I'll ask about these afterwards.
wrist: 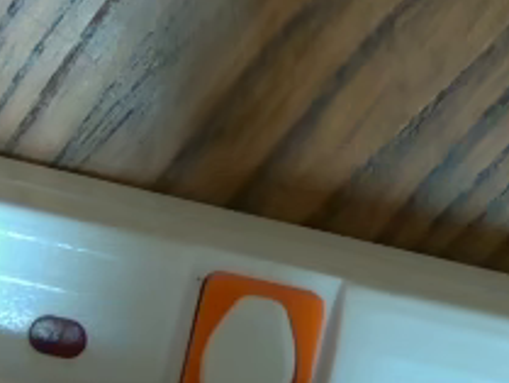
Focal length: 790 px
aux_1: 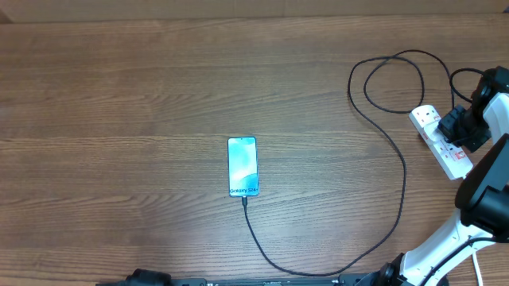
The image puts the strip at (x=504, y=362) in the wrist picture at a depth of 10 centimetres.
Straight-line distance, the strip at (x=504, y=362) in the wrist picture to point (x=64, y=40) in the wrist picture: 7 centimetres.
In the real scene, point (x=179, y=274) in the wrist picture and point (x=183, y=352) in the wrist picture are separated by 1 centimetre, point to point.
